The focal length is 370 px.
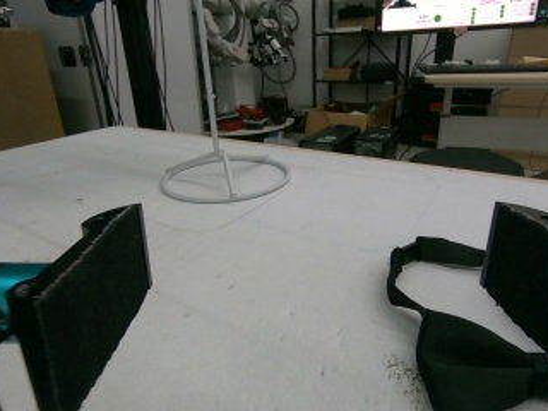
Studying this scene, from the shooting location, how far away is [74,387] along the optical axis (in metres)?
0.066

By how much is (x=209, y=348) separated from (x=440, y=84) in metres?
1.335

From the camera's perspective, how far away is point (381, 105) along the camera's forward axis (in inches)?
99.81

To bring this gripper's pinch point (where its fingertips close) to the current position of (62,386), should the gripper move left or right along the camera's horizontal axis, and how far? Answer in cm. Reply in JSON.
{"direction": "left", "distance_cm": 4.5}

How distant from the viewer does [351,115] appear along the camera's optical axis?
2.538m

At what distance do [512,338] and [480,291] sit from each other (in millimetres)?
35

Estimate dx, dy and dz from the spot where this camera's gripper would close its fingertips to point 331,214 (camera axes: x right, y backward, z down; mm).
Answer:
(39, -199, -1)

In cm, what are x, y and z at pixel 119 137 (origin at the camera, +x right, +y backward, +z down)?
(-25.9, -62.1, -11.3)

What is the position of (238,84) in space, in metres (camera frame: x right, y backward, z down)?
(-0.303, -3.212, -1.044)

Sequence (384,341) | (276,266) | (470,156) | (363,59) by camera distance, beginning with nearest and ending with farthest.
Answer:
1. (384,341)
2. (276,266)
3. (470,156)
4. (363,59)

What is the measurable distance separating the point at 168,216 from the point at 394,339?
21.4 centimetres

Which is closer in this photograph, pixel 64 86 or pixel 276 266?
pixel 276 266

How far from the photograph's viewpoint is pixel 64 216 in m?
0.332

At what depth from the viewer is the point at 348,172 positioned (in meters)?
0.405

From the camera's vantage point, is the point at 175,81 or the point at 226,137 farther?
the point at 226,137

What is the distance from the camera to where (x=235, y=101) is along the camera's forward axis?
3.214 m

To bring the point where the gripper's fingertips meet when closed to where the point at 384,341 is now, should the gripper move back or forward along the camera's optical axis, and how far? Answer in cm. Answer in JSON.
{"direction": "forward", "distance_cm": 6.6}

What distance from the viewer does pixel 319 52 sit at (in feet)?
10.868

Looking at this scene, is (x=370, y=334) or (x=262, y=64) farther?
(x=262, y=64)

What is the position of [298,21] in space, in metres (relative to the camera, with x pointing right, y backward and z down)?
(0.220, -3.282, -1.632)

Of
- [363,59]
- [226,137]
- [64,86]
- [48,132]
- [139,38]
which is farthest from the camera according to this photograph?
[363,59]

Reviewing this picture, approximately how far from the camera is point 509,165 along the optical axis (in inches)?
41.84

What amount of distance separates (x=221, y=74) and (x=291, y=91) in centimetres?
73.0

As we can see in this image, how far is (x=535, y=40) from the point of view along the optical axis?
195.8 cm

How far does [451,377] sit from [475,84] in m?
1.341

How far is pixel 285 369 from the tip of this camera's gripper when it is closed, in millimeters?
85

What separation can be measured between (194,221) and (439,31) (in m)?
1.606
